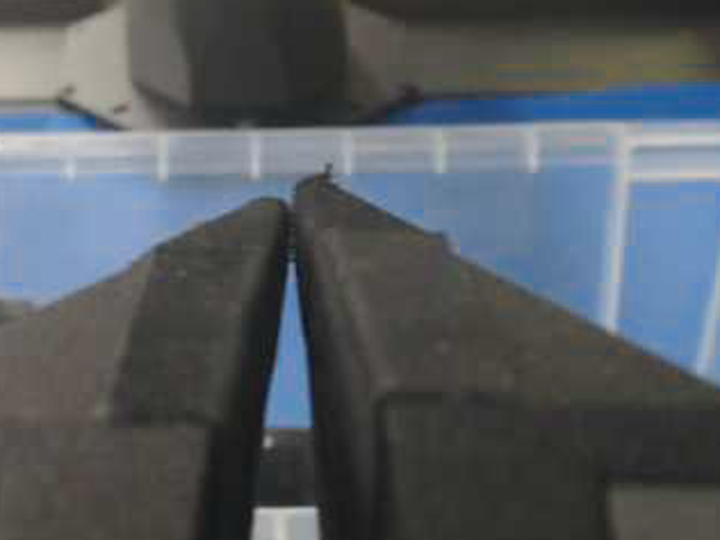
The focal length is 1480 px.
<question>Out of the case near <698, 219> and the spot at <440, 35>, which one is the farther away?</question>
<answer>the spot at <440, 35></answer>
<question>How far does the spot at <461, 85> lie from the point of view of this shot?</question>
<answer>about 0.816 m</answer>
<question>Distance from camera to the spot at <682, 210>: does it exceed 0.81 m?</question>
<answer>no</answer>
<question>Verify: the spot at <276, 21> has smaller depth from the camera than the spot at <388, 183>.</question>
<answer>no</answer>
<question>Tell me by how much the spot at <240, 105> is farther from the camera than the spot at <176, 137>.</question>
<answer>about 0.258 m</answer>
